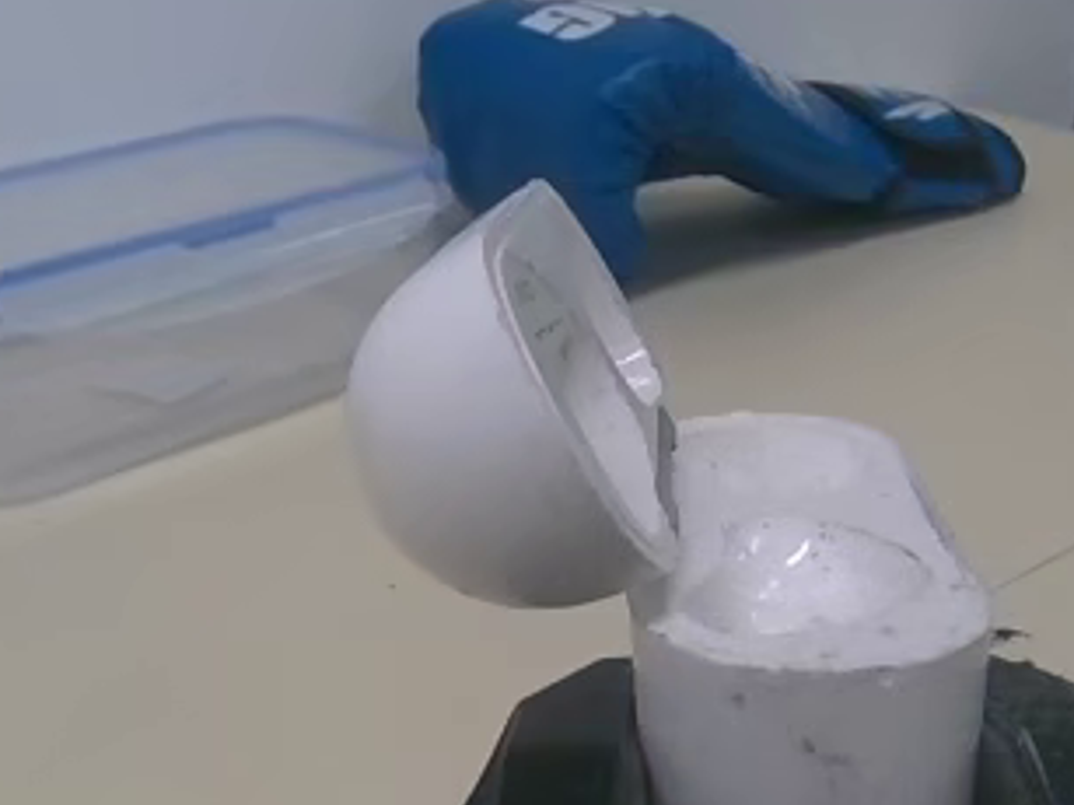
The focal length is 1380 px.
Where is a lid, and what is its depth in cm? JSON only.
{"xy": [495, 411], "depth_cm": 7.0}
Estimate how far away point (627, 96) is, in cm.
51.2
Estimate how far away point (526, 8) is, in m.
0.553
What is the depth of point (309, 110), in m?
0.598
